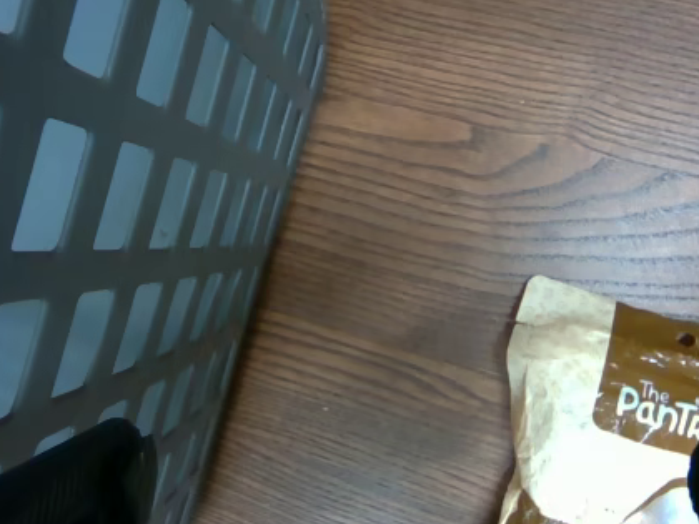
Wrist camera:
Would cropping away the left half of this picture keep the part of the tan snack bag seen at x=626, y=375 in view? -> yes
Is the grey basket seen at x=97, y=85 closer to the image's left edge than to its right edge? -> yes
If the two vertical halves of the frame changed places, would the part of the grey basket seen at x=97, y=85 be found to the right of the centre line? -> yes
Would a person facing the camera need to reach to their right to get the tan snack bag seen at x=626, y=375? -> no
